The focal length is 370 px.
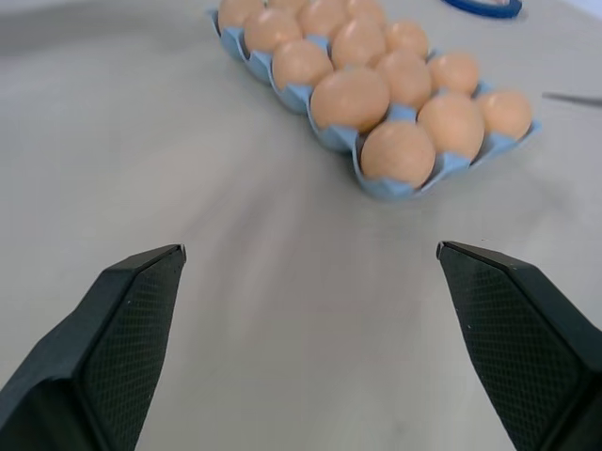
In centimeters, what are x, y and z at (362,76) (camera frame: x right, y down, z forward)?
(3.7, -8.2, 20.2)

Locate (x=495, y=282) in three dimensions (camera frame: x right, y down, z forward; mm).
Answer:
(41, 12, 76)

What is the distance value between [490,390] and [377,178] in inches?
4.84

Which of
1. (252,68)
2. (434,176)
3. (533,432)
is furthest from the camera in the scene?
(252,68)

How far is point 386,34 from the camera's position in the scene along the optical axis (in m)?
0.255

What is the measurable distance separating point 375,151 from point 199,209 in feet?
0.307

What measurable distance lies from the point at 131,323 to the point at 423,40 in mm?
270

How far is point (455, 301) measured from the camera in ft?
0.316

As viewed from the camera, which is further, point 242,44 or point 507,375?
point 242,44

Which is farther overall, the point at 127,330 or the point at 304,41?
the point at 304,41

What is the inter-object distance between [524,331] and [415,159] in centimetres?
12.4

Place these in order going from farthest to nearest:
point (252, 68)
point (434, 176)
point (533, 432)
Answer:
point (252, 68), point (434, 176), point (533, 432)

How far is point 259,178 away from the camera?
210 millimetres

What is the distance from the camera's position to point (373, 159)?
0.607 feet

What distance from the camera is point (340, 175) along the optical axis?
22.1 centimetres

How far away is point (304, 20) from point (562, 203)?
212 mm

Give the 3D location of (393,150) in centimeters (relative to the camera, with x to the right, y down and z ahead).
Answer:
(4.8, -3.7, 18.0)

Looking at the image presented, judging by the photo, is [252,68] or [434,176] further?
[252,68]

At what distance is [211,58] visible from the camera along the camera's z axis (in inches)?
11.40

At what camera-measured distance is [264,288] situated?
0.541 ft

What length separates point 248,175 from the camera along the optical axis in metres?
0.210

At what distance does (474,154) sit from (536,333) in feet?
0.528

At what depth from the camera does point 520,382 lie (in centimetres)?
6.7
